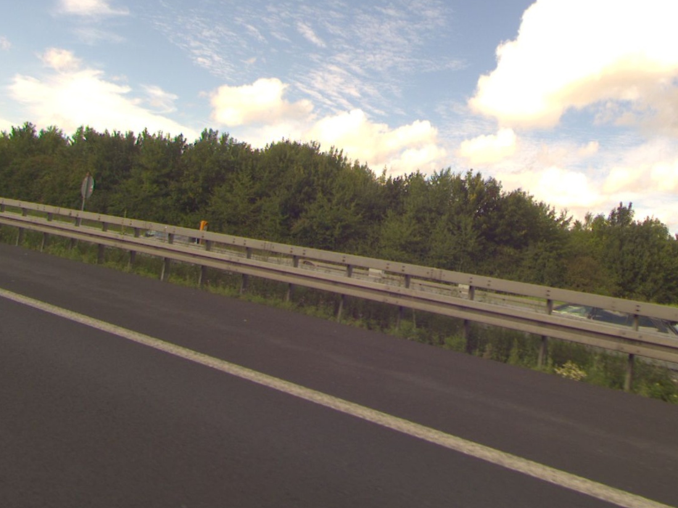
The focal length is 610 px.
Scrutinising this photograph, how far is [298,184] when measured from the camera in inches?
2471

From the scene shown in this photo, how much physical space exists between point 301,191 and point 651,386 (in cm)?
5626

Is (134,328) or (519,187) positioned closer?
(134,328)

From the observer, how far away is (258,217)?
6391cm

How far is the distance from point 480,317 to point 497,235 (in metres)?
53.6

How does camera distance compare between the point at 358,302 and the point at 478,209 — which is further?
the point at 478,209

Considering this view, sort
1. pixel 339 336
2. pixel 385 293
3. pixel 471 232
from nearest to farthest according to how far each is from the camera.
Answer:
pixel 339 336 → pixel 385 293 → pixel 471 232

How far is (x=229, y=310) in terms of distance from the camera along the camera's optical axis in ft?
33.4

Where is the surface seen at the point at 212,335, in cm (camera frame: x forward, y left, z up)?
(798, 157, -99)

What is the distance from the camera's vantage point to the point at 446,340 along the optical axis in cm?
1002

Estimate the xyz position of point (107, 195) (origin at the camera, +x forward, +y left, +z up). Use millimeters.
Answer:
(72390, 25777, 6450)

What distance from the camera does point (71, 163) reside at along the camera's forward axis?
7844 cm

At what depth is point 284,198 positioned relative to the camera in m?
62.3

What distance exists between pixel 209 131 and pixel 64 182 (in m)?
17.2

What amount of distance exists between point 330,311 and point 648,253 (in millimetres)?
52313

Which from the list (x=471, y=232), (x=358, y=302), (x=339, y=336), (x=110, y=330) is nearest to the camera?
(x=110, y=330)

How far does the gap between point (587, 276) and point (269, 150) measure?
3709cm

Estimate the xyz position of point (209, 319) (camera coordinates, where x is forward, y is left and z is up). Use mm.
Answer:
(9140, 1840, -900)

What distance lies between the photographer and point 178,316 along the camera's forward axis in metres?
9.14

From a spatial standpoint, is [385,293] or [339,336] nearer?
[339,336]

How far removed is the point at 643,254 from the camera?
55515mm

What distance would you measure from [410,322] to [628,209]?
189 ft

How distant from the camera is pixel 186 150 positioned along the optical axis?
7158 centimetres
